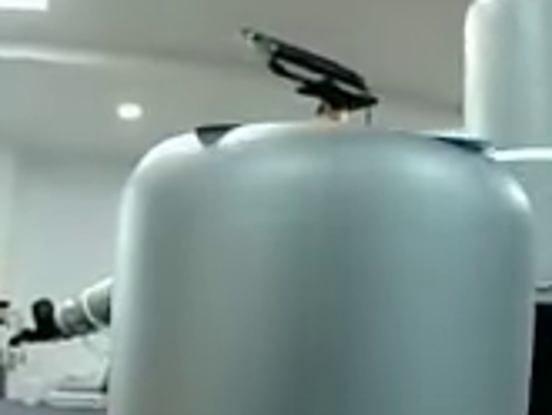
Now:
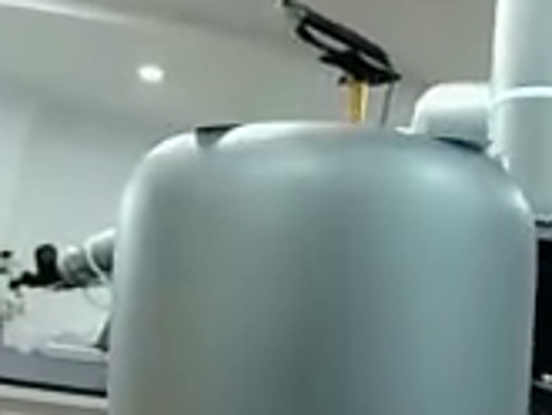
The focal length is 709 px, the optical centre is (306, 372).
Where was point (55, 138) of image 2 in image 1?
[41, 184]
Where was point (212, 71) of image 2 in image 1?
[190, 106]
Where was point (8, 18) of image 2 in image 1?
out of view
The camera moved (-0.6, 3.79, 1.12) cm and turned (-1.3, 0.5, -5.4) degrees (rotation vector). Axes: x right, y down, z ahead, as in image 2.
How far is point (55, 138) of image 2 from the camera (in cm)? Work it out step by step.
In image 1: (41, 184)
Lens distortion: too large to triangulate
Estimated depth: about 475.9 cm
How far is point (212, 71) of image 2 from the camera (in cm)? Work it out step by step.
In image 1: (190, 106)
Lens distortion: too large to triangulate
Estimated depth: about 415.4 cm
